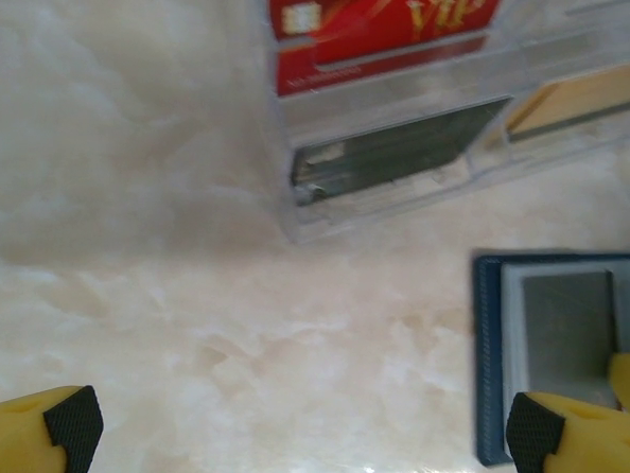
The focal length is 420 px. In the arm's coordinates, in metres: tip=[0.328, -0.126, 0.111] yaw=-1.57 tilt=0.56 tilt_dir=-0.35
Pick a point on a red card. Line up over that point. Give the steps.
Red card: at (382, 37)
Going straight down, the gripper lands at: (258, 347)
Gap right in the image ~ 0.034 m
Gap up in the image ~ 0.112 m
Image right, in the arm's axes = (cos(yaw), sin(yaw)) = (cos(-1.57), sin(-1.57)) = (0.001, -1.000)
Image up, in the arm's axes = (-sin(yaw), cos(yaw)) = (1.000, 0.001)
Move = gap right * image right + gap up * image up = 0.034 * (0.001, -1.000) + 0.112 * (1.000, 0.001) = (0.112, -0.034) m
Goal = tip + move = (0.328, -0.126) + (0.112, -0.034) = (0.440, -0.160) m
Distance to move = sqrt(0.112**2 + (-0.034)**2) = 0.117 m
Lined up already (within 0.02 m)? 0.117 >= 0.02, so no
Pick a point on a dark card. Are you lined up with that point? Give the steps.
Dark card: at (392, 159)
Going straight down, the gripper lands at: (258, 347)
Gap right in the image ~ 0.049 m
Gap up in the image ~ 0.078 m
Image right, in the arm's axes = (cos(yaw), sin(yaw)) = (cos(-1.57), sin(-1.57)) = (0.001, -1.000)
Image up, in the arm's axes = (-sin(yaw), cos(yaw)) = (1.000, 0.001)
Move = gap right * image right + gap up * image up = 0.049 * (0.001, -1.000) + 0.078 * (1.000, 0.001) = (0.078, -0.049) m
Goal = tip + move = (0.328, -0.126) + (0.078, -0.049) = (0.406, -0.175) m
Distance to move = sqrt(0.078**2 + (-0.049)**2) = 0.092 m
Lined up (within 0.02 m)? 0.092 >= 0.02, so no
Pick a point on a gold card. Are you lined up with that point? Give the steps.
Gold card: at (583, 101)
Going straight down, the gripper lands at: (258, 347)
Gap right in the image ~ 0.138 m
Gap up in the image ~ 0.110 m
Image right, in the arm's axes = (cos(yaw), sin(yaw)) = (cos(-1.57), sin(-1.57)) = (0.001, -1.000)
Image up, in the arm's axes = (-sin(yaw), cos(yaw)) = (1.000, 0.001)
Move = gap right * image right + gap up * image up = 0.138 * (0.001, -1.000) + 0.110 * (1.000, 0.001) = (0.110, -0.138) m
Goal = tip + move = (0.328, -0.126) + (0.110, -0.138) = (0.438, -0.264) m
Distance to move = sqrt(0.110**2 + (-0.138)**2) = 0.176 m
Lined up (within 0.02 m)? 0.176 >= 0.02, so no
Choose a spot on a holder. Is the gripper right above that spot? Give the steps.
Holder: at (488, 361)
Going straight down, the gripper lands at: (258, 347)
Gap right in the image ~ 0.110 m
Gap up in the image ~ -0.008 m
Image right, in the arm's axes = (cos(yaw), sin(yaw)) = (cos(-1.57), sin(-1.57)) = (0.001, -1.000)
Image up, in the arm's axes = (-sin(yaw), cos(yaw)) = (1.000, 0.001)
Move = gap right * image right + gap up * image up = 0.110 * (0.001, -1.000) + (-0.008) * (1.000, 0.001) = (-0.008, -0.110) m
Goal = tip + move = (0.328, -0.126) + (-0.008, -0.110) = (0.320, -0.236) m
Distance to move = sqrt((-0.008)**2 + (-0.110)**2) = 0.110 m
Lined up (within 0.02 m)? 0.110 >= 0.02, so no
